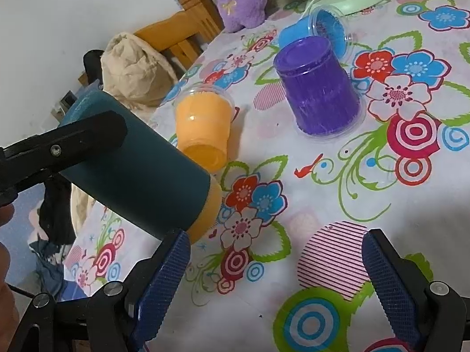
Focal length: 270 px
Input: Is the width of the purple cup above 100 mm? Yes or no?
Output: No
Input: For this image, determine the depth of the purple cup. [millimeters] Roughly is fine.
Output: It's about 226 mm away.
